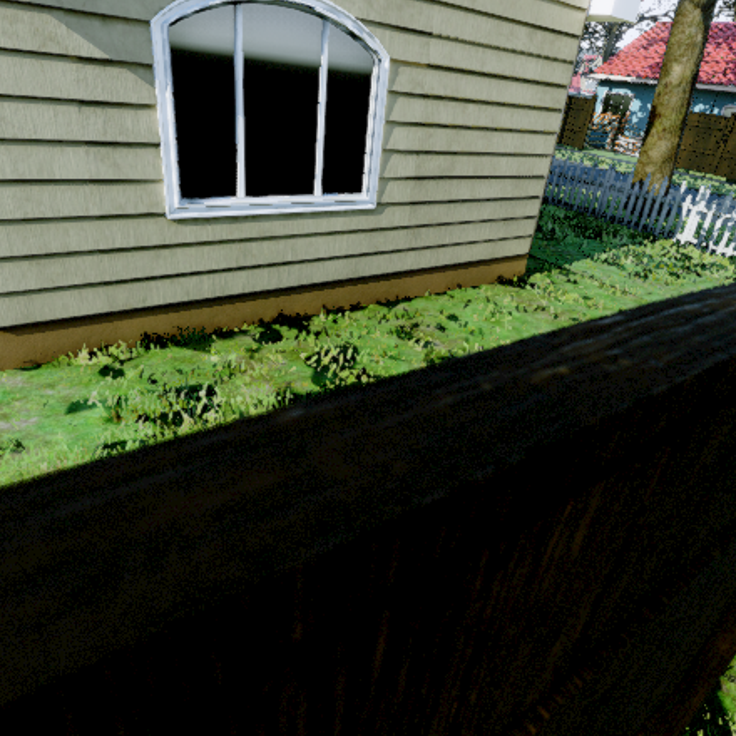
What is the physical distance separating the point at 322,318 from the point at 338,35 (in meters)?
2.45

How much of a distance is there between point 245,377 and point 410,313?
86.9 inches

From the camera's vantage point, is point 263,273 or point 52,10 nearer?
point 52,10

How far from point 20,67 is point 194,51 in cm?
111

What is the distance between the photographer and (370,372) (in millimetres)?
4367

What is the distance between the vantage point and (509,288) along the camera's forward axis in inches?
270

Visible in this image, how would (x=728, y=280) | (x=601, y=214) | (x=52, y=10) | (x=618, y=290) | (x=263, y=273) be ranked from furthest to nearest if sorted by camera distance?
(x=601, y=214), (x=728, y=280), (x=618, y=290), (x=263, y=273), (x=52, y=10)

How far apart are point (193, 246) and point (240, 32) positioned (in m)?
1.62

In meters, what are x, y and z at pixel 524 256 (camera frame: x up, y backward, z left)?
(1.51, -7.12, -2.12)

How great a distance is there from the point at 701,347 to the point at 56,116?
4205mm

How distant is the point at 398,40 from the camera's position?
4681mm

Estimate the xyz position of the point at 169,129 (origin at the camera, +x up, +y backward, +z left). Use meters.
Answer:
(1.74, -3.96, 1.43)

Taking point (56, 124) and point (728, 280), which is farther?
point (728, 280)

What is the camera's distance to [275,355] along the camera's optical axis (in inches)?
182

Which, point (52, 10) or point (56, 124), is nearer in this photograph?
point (52, 10)

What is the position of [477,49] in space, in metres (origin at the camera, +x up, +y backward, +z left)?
(3.12, -5.19, -1.08)

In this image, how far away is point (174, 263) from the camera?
443 centimetres

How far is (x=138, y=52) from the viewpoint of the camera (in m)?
3.65

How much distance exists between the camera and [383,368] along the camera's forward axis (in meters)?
4.65

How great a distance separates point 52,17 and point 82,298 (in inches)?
71.3

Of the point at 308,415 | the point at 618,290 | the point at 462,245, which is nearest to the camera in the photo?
the point at 308,415

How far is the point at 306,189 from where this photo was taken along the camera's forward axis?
4.87 meters

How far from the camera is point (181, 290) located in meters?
4.57
